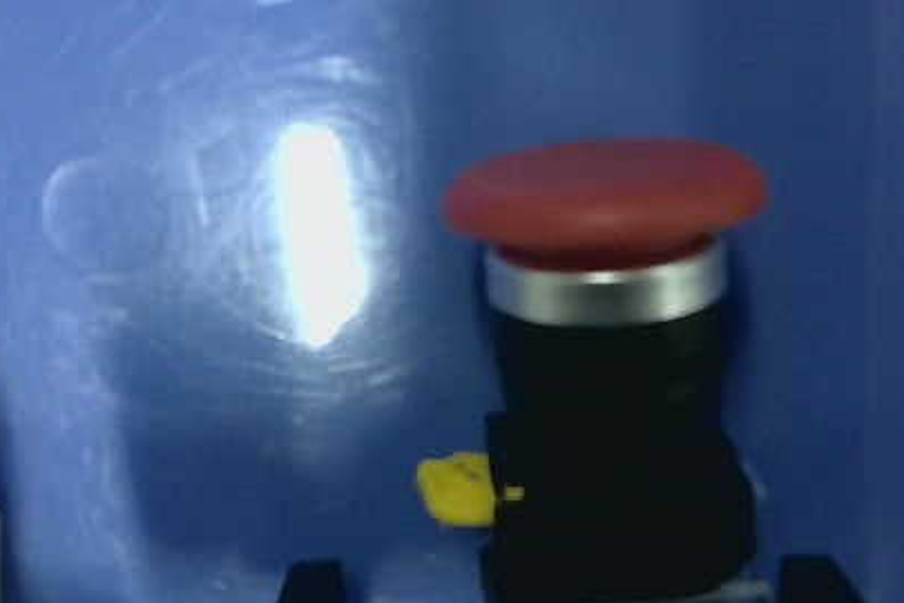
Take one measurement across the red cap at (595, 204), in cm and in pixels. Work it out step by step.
True span ≈ 3.8 cm
Opposite edges: (442, 212), (766, 196)
Span in pixels = √((766 − 442)² + (212 − 196)²) = 324 px
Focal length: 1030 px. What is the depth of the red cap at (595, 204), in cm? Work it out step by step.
Distance from the camera = focal length × true span / span in pixels = 1030 × 3.8 / 324 = 12.1 cm
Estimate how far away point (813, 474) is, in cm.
15.2
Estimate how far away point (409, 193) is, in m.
0.14
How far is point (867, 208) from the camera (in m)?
0.14
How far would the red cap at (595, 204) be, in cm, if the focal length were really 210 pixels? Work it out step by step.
Distance from the camera = focal length × true span / span in pixels = 210 × 3.8 / 324 = 2.5 cm
